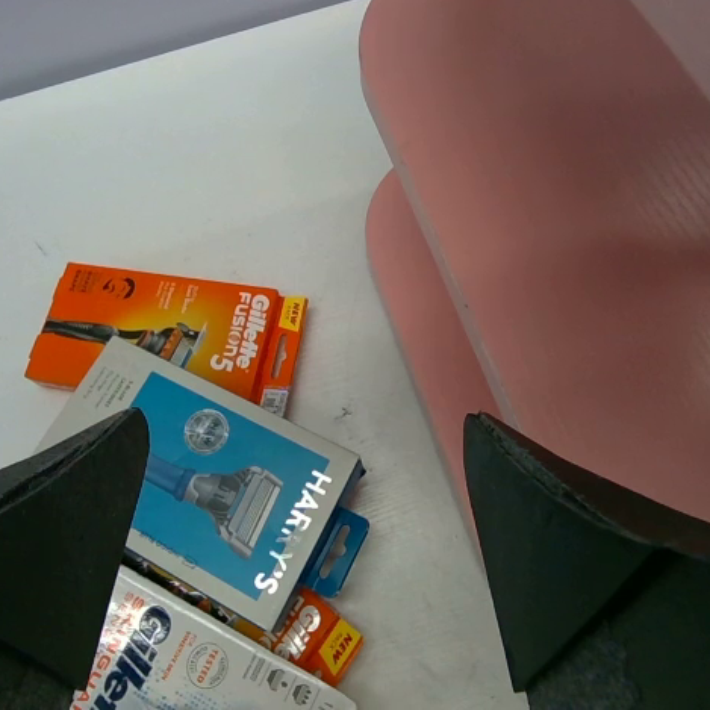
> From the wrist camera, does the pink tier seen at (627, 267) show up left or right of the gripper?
Right
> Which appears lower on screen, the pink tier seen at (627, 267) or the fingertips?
The fingertips
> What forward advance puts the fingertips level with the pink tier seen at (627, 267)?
102 millimeters
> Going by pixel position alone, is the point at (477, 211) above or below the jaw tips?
Above
